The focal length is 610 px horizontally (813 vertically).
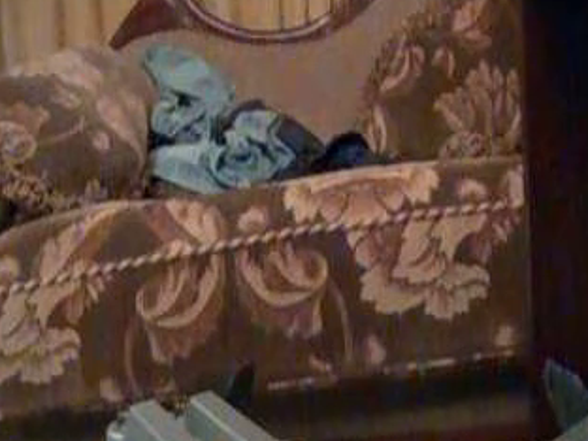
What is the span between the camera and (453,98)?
4.624 feet

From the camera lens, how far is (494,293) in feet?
2.772

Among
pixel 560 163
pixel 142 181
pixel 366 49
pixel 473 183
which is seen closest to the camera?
pixel 560 163

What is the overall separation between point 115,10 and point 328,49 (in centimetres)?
106.1

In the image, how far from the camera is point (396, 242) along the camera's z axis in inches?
34.27

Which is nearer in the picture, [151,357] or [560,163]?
[560,163]

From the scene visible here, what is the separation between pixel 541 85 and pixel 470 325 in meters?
0.378

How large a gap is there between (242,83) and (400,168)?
35.42 inches

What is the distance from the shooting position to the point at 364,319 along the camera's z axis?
873 millimetres

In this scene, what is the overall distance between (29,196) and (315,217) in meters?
0.504

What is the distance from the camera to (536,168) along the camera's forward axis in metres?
0.548

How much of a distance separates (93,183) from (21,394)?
1.006 feet

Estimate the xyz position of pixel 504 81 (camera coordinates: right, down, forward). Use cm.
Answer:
(50.2, -24.6, 139.6)

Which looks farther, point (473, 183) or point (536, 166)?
point (473, 183)

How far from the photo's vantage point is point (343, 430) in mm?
990

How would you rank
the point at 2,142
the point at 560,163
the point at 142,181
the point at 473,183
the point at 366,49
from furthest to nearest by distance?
the point at 366,49 → the point at 142,181 → the point at 2,142 → the point at 473,183 → the point at 560,163

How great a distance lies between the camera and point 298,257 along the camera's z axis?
89.2 cm

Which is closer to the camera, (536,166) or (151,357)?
(536,166)

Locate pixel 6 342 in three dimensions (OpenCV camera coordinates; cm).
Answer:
(-41.7, 13.3, 96.2)

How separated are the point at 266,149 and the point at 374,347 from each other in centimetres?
71.3

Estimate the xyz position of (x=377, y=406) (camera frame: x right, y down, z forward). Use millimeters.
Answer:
(138, 221, 980)

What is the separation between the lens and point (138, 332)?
92.9 cm

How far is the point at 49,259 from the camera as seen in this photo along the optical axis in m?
0.972
